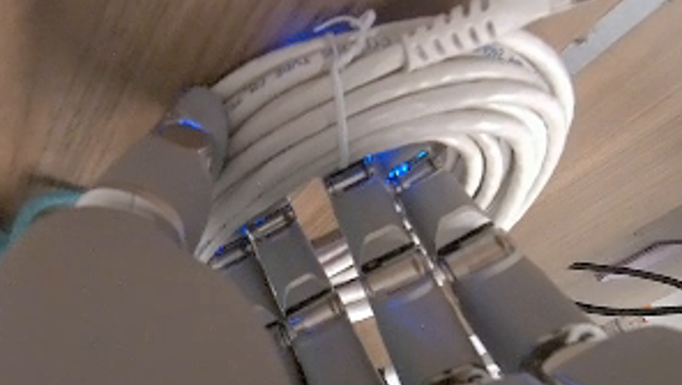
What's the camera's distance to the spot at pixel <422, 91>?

13.3 cm

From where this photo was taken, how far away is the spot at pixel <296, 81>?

12.8 cm

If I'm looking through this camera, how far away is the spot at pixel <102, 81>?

12.6 cm

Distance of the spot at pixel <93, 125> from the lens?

13.5 cm

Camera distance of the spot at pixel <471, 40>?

13.1 cm

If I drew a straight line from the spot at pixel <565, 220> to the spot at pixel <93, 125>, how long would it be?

30.8 cm

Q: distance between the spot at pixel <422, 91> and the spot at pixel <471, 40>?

1.4 cm

